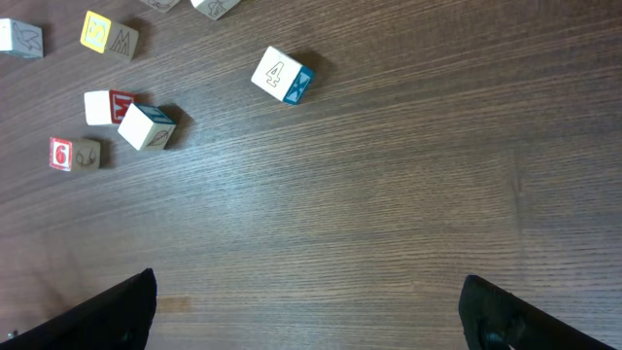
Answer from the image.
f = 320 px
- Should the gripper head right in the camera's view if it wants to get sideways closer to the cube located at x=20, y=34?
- no
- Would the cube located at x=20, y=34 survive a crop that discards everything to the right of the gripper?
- yes
